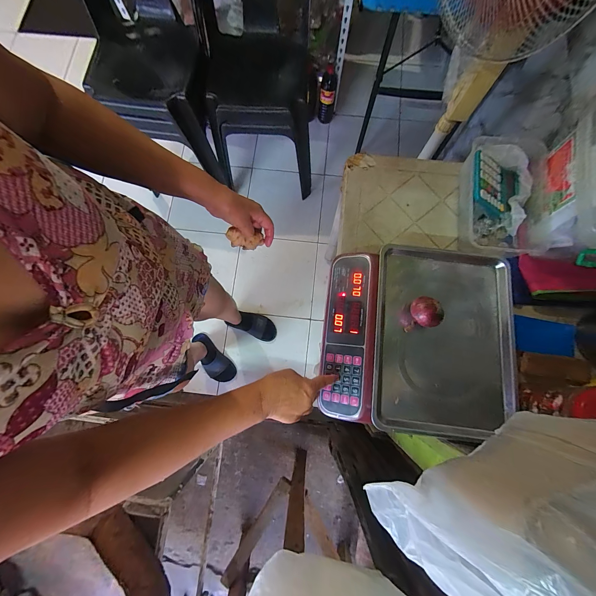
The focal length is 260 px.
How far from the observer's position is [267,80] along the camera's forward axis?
104.9 cm

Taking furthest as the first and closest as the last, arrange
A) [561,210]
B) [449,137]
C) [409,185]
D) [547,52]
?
[449,137] > [547,52] > [409,185] > [561,210]

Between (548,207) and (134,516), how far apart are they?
1.052 m

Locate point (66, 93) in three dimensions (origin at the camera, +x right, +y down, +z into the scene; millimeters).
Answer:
(-272, -241, 311)

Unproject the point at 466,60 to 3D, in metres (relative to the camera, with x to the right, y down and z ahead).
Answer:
(0.399, -0.561, 0.624)

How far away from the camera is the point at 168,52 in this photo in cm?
100.9

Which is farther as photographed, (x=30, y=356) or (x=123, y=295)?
(x=123, y=295)

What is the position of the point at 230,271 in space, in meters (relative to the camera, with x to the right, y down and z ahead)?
(-0.332, -0.133, 1.300)

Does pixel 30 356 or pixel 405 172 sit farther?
pixel 405 172

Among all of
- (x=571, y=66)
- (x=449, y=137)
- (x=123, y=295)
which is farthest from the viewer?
(x=449, y=137)

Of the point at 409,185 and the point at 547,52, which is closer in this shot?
the point at 409,185

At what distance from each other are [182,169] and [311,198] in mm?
1121

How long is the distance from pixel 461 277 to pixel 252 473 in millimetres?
1247

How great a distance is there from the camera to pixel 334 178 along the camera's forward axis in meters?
1.368

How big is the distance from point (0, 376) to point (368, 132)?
1.789m

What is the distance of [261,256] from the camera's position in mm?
1336

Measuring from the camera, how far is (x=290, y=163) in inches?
53.67

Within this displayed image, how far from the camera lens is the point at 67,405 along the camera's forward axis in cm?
22.3

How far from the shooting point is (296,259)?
4.375 feet

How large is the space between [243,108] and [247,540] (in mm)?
1592

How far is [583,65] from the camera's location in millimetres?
700

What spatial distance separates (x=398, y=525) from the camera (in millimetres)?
197

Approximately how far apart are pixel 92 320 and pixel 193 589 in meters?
1.632
